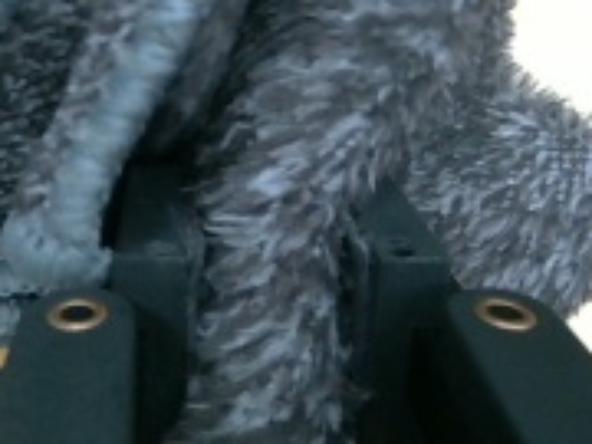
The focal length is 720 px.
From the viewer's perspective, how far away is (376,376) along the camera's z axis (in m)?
0.080

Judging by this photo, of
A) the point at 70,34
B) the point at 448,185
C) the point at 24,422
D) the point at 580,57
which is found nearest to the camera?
the point at 24,422

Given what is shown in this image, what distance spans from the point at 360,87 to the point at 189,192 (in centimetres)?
2.3

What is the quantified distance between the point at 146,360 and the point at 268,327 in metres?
0.013

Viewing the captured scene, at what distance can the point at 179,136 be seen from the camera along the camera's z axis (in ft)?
0.289

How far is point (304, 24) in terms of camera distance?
83 mm

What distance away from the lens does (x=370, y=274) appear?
7.8 centimetres

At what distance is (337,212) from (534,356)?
26 mm

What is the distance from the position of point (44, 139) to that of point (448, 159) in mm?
59

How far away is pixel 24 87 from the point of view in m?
0.078

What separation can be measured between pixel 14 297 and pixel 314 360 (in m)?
0.037

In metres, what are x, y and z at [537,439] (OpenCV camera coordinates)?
(0.018, 0.016, 0.058)

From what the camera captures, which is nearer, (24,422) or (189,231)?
(24,422)

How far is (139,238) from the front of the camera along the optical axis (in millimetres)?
75

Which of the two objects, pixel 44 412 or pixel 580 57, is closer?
pixel 44 412

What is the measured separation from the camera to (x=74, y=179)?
0.076m

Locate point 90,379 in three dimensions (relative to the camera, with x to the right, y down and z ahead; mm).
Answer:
(-18, 13, 60)

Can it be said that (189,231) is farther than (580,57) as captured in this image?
No

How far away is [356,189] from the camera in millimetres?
85

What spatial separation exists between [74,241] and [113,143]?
0.012 metres

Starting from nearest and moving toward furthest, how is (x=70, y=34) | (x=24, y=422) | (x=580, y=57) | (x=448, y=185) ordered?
(x=24, y=422) → (x=70, y=34) → (x=448, y=185) → (x=580, y=57)

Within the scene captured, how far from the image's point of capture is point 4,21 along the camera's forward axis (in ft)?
0.241

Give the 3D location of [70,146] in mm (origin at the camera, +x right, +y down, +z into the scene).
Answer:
(-25, -8, 76)
